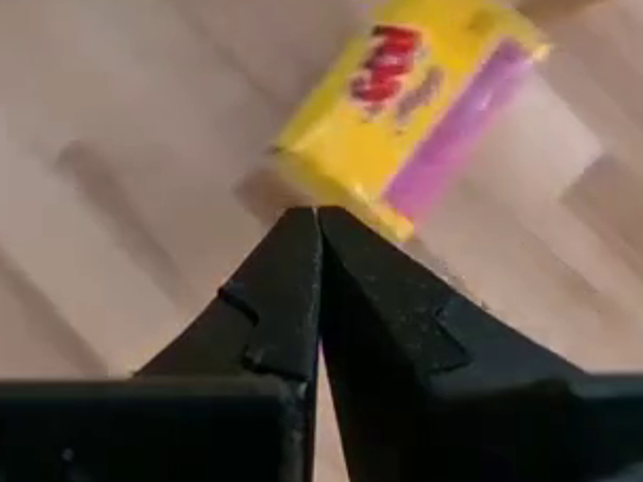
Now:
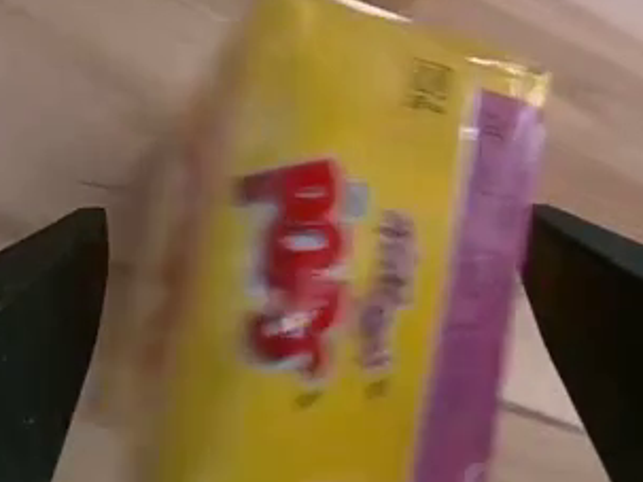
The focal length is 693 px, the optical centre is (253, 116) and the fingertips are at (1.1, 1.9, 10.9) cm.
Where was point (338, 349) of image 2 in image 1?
[387, 108]
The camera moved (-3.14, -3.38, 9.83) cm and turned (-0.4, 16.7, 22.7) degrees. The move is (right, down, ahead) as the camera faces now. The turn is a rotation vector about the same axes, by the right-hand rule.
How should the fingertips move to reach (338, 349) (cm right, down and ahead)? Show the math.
Same point in image 1: (387, 108)
Lens distortion: small
With the camera's turn undone = (387, 108) rotated by (0.4, -16.7, -22.7) degrees = (174, 92)
Parallax in y = 92 - 349 = -257 px
Pixels from centre = 92 - 116 = -24 px
Depth = (focal length × move down - pixels from centre × move ahead) / parallax = (693 × (-3.38) - (-24) × 9.83) / (-257) = (-2342.34 - (-235.92)) / (-257) = -2106.42 / (-257) = 8.2 cm
Right of the camera = (x - centre x) × depth / focal length = (338 - 253) × 8.2 / 693 = 1.0 cm
Down from the camera = (y - centre y) × depth / focal length = (349 - 116) × 8.2 / 693 = 2.8 cm
Offset = (right, down, depth) - fingertips = (1.0, 2.8, 8.2) - (1.1, 1.9, 10.9) = (-0.1, 0.9, -2.7) cm
Between the fingers? maybe
